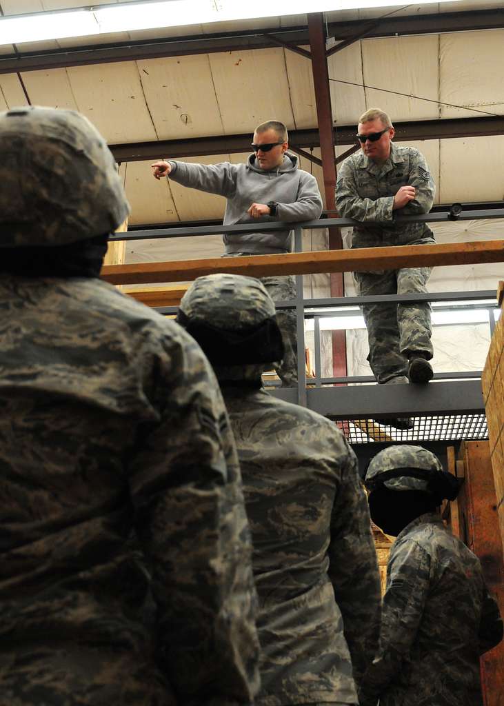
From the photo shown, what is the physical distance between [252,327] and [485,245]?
3344mm

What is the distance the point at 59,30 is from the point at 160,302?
3.97 metres

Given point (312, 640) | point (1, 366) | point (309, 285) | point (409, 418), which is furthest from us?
point (309, 285)

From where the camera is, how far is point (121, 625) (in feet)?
5.39

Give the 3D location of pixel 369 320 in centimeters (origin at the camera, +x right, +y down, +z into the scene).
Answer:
(81, -22, 641)

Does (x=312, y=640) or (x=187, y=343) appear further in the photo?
(x=312, y=640)

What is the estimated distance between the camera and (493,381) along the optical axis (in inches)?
175

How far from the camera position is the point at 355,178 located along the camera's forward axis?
654 cm

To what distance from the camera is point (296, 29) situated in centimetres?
1243

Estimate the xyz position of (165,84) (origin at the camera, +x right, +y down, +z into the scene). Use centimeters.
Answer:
(-121, -377, 1316)

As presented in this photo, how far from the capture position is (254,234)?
649cm

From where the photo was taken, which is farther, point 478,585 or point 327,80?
point 327,80

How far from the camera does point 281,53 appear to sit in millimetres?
12742

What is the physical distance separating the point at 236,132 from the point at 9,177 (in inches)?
490

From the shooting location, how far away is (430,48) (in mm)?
12430

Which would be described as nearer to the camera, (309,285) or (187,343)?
(187,343)

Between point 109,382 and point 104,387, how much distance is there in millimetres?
15

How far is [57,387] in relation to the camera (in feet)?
5.52

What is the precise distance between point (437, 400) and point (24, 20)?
6.73 metres

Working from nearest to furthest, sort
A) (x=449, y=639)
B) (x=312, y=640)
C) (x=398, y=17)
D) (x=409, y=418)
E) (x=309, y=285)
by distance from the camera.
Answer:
1. (x=312, y=640)
2. (x=449, y=639)
3. (x=409, y=418)
4. (x=398, y=17)
5. (x=309, y=285)

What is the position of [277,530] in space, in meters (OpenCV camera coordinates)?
(0.07, 0.50, 2.66)

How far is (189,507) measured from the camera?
1672 millimetres

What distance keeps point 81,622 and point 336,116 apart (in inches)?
491
